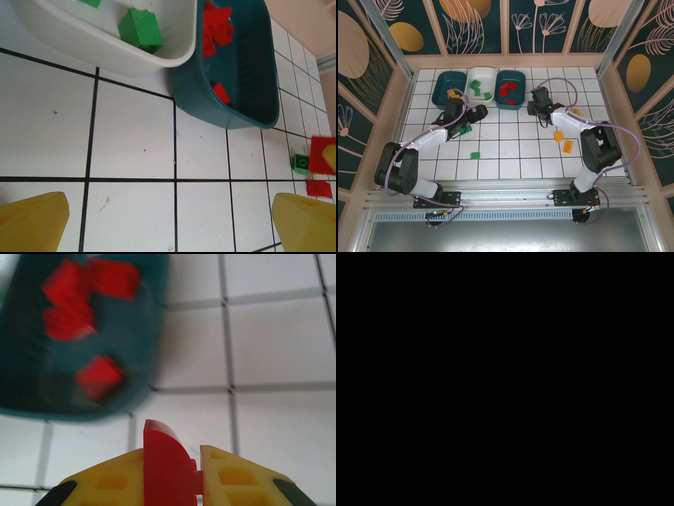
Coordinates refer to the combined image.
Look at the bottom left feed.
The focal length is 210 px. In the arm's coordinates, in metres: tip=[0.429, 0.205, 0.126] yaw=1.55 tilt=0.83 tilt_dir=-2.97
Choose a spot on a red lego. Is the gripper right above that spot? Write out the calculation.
Red lego: at (165, 463)
Going straight down, the gripper lands at: (172, 458)
Offset right in the image ≈ 0.004 m
Offset up in the image ≈ -0.001 m
Image right, in the arm's axes = (cos(yaw), sin(yaw)) = (cos(1.55), sin(1.55)) = (0.021, 1.000)
Image up, in the arm's axes = (-sin(yaw), cos(yaw)) = (-1.000, 0.021)
Move = offset right · image right + offset up · image up = 0.004 · (0.021, 1.000) + (-0.001) · (-1.000, 0.021) = (0.001, 0.004) m
Goal = tip + move = (0.429, 0.205) + (0.001, 0.004) = (0.430, 0.209) m
Distance to move = √(0.001² + 0.004²) = 0.004 m
Lined up (within 0.02 m)? 0.004 < 0.02, so yes
